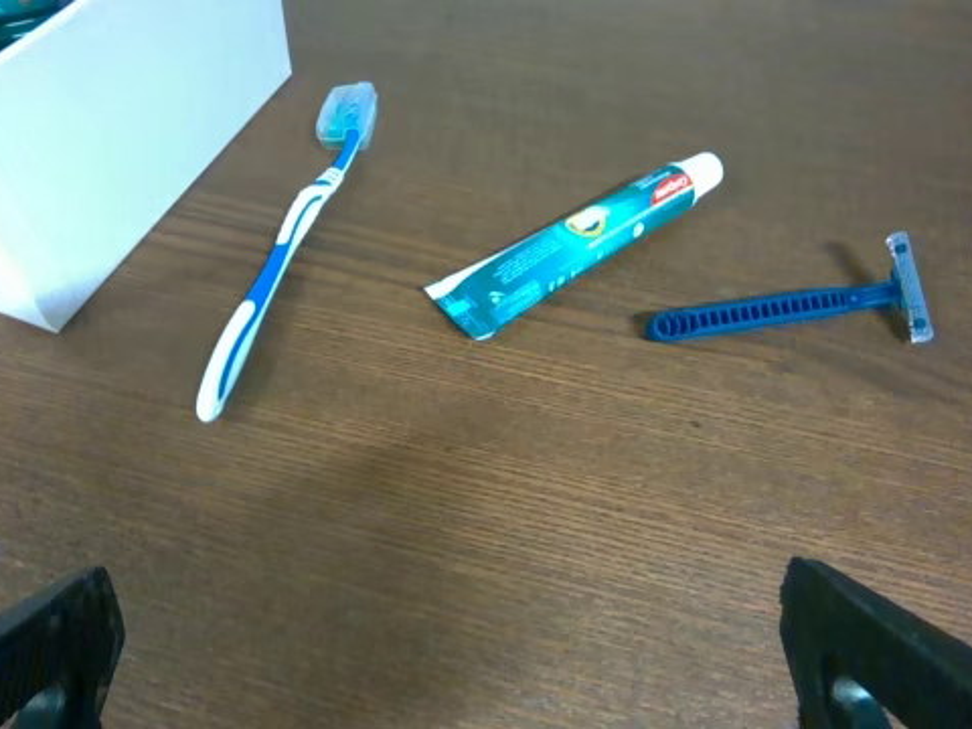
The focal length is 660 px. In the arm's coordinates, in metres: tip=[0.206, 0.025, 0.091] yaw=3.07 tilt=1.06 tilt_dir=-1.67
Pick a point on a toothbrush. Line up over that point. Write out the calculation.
Toothbrush: pixel (347, 118)
Spot straight below the gripper: (414, 713)
Offset right in the picture ≈ -0.039 m
Offset up in the picture ≈ 0.250 m
Picture right, in the arm's axes = (cos(yaw), sin(yaw)) = (cos(3.07), sin(3.07)) = (-0.997, 0.072)
Picture up, in the arm's axes = (-sin(yaw), cos(yaw)) = (-0.072, -0.997)
Move = offset right × picture right + offset up × picture up = -0.039 × (-0.997, 0.072) + 0.250 × (-0.072, -0.997) = (0.021, -0.252) m
Target = tip + move = (0.206, 0.025) + (0.021, -0.252) = (0.227, -0.227) m
Distance to move = √(0.021² + (-0.252)²) = 0.253 m
Already lined up (within 0.02 m)? 0.253 ≥ 0.02, so no
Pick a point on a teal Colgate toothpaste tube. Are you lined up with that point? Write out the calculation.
Teal Colgate toothpaste tube: pixel (491, 292)
Spot straight below the gripper: (414, 713)
Offset right in the picture ≈ 0.025 m
Offset up in the picture ≈ 0.144 m
Picture right, in the arm's axes = (cos(yaw), sin(yaw)) = (cos(3.07), sin(3.07)) = (-0.997, 0.072)
Picture up, in the arm's axes = (-sin(yaw), cos(yaw)) = (-0.072, -0.997)
Move = offset right × picture right + offset up × picture up = 0.025 × (-0.997, 0.072) + 0.144 × (-0.072, -0.997) = (-0.035, -0.142) m
Target = tip + move = (0.206, 0.025) + (-0.035, -0.142) = (0.171, -0.117) m
Distance to move = √((-0.035)² + (-0.142)²) = 0.146 m
Lined up (within 0.02 m)? 0.146 ≥ 0.02, so no
